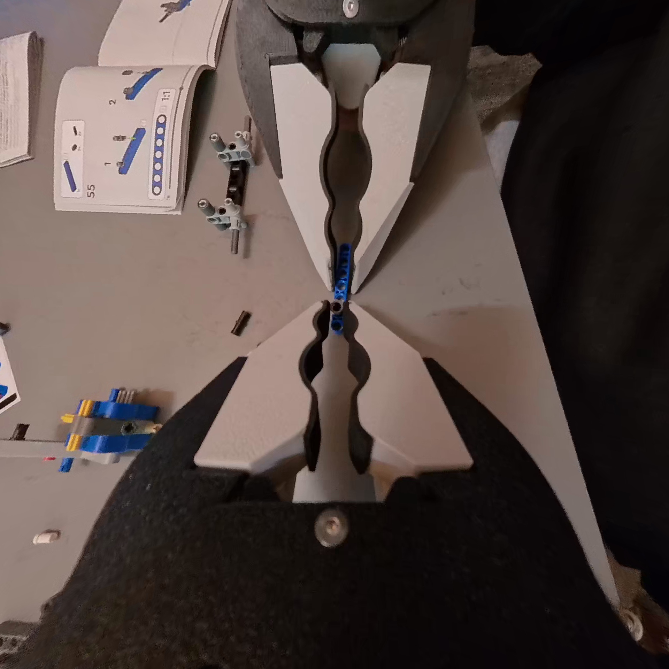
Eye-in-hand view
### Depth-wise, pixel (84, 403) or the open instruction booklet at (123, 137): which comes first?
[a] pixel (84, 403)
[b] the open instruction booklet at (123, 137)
a

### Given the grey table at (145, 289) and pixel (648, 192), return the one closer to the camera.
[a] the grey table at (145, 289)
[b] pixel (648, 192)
b

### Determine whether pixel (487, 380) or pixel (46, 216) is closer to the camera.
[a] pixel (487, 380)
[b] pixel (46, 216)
a

